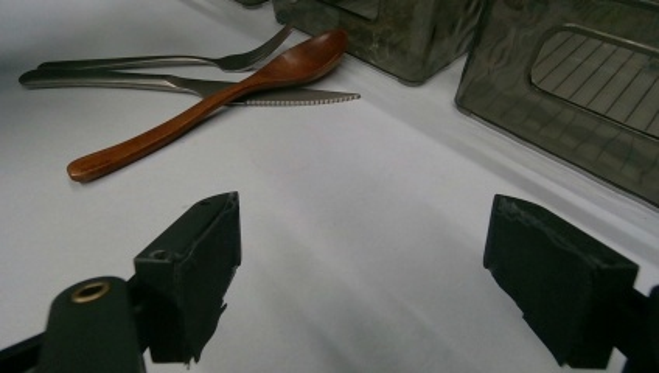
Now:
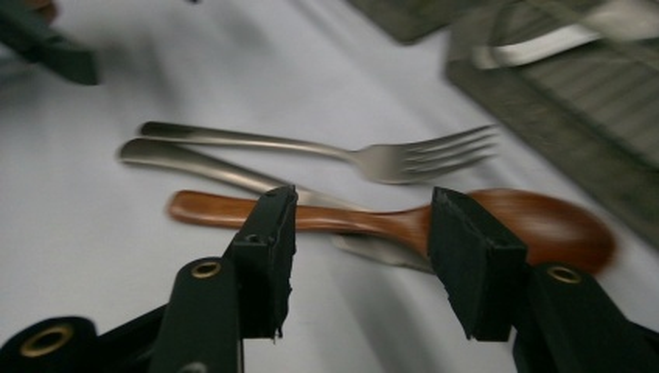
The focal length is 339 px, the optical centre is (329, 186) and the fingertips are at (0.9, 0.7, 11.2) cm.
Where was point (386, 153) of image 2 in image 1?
[238, 58]
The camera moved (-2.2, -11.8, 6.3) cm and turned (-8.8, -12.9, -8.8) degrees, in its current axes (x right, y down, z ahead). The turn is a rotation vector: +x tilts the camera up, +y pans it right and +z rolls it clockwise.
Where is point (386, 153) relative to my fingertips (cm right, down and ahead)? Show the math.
Match in image 1: (238, 58)
Lens distortion: small
With the camera's turn undone = (238, 58) rotated by (8.8, 12.9, 8.8) degrees = (338, -8)
Shift in y = -8 - 153 = -161 px
Pixels from centre = -8 - 186 = -194 px
Depth = (focal length * move down - pixels from centre * move ahead) / shift = (339 * (-11.8) - (-194) * 6.3) / (-161) = (-4000.2 - (-1222.2)) / (-161) = -2778 / (-161) = 17.3 cm
Right of the camera = (x - centre x) * depth / focal length = (386 - 329) * 17.3 / 339 = 2.9 cm
Down from the camera = (y - centre y) * depth / focal length = (153 - 186) * 17.3 / 339 = -1.7 cm
From the fingertips = (right, down, depth) - fingertips = (2.9, -1.7, 17.3) - (0.9, 0.7, 11.2) = (2.0, -2.4, 6.1) cm
Between the fingers? no
